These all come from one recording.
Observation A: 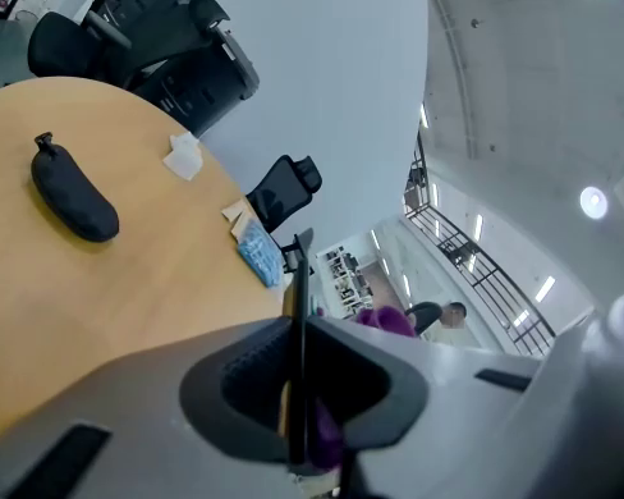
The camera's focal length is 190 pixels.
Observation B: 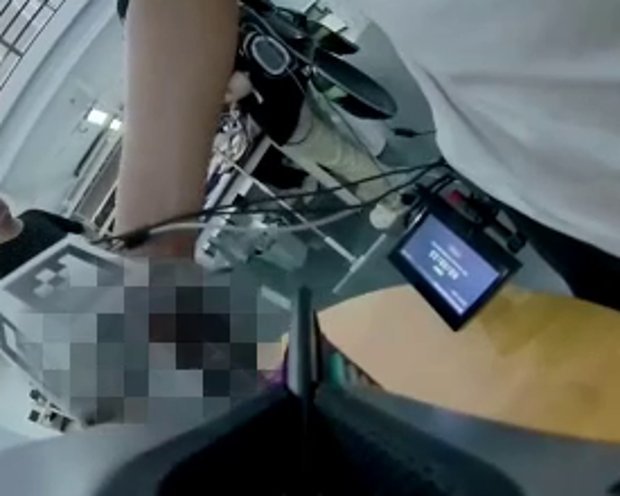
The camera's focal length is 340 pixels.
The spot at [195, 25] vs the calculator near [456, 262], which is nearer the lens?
The spot at [195, 25].
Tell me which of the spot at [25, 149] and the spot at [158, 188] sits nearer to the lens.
The spot at [158, 188].
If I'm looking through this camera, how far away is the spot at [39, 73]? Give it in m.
2.48 meters.
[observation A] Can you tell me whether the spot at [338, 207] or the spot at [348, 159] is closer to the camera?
The spot at [348, 159].
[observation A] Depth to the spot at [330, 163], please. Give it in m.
2.15 meters.
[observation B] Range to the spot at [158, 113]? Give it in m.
0.24 meters.
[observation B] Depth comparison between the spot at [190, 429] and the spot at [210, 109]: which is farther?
The spot at [210, 109].
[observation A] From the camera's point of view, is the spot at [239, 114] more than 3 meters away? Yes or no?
No.
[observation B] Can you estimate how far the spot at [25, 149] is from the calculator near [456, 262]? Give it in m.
3.99 meters.
